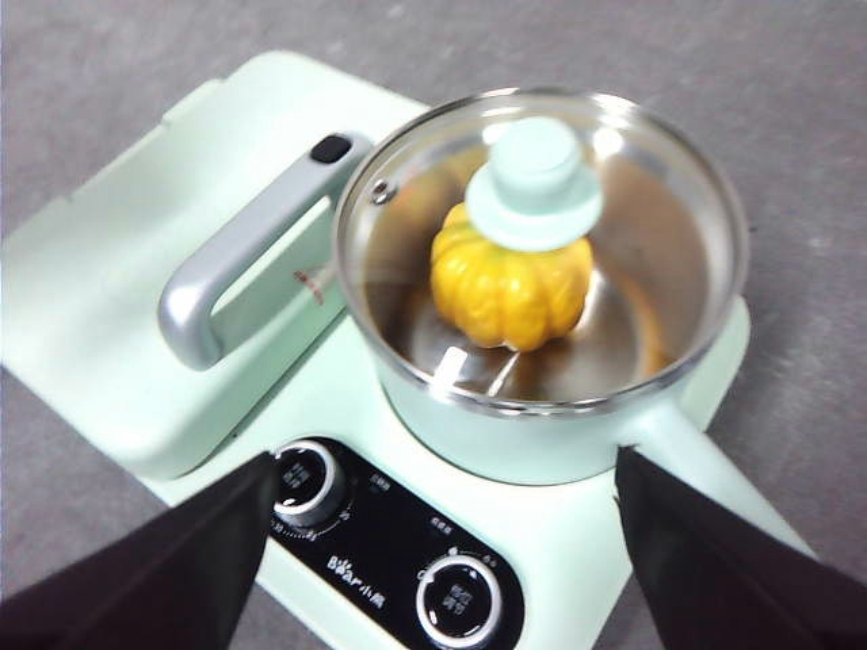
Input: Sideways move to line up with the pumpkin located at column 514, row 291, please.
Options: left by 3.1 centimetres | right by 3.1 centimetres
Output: right by 3.1 centimetres
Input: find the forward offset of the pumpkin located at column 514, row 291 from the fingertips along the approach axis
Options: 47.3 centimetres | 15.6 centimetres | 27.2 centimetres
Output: 15.6 centimetres
